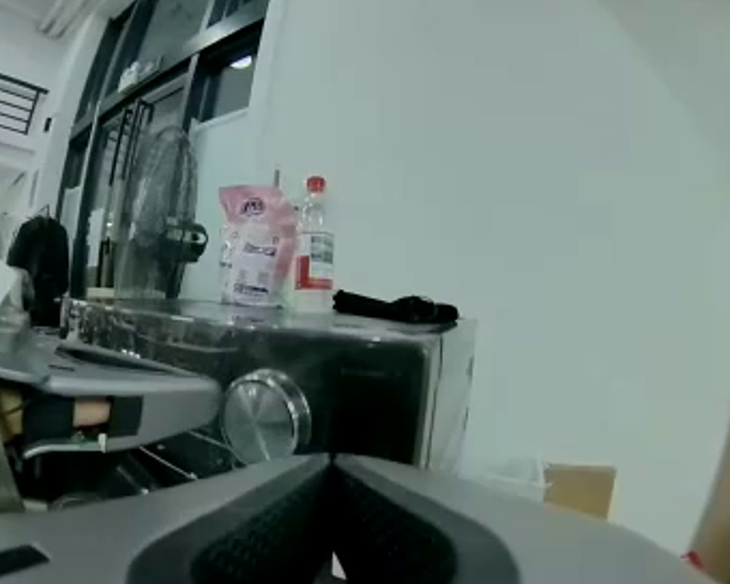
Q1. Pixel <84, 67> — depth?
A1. That's 269.2 cm.

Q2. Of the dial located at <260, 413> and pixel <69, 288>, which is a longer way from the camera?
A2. That would be pixel <69, 288>.

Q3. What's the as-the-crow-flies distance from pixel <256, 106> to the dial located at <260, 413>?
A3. I'd say 139.8 cm.

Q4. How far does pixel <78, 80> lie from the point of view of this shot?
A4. About 266.2 cm.

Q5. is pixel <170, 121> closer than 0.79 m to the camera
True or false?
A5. false

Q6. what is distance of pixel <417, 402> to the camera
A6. Close to 18.6 cm.

